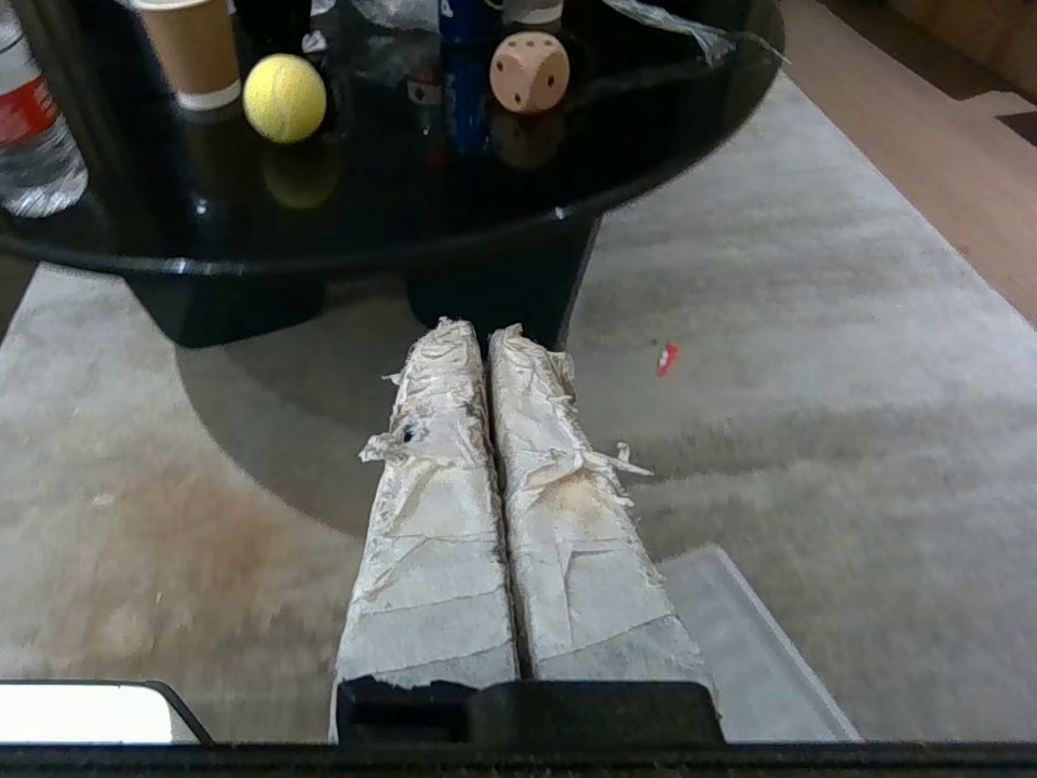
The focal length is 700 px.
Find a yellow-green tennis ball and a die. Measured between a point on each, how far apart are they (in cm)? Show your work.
Yellow-green tennis ball: at (286, 93), depth ≈ 55.2 cm
Die: at (532, 55), depth ≈ 57.1 cm
Offset in the image plane ≈ 20.3 cm
Depth offset = 57.1 - 55.2 = 1.9 cm
Distance = sqrt(offset in the image plane^2 + depth offset^2) = sqrt(20.3^2 + 1.9^2) = 20.4 cm
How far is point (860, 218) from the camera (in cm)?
117.2
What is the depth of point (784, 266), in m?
1.104
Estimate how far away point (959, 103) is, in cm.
139.3
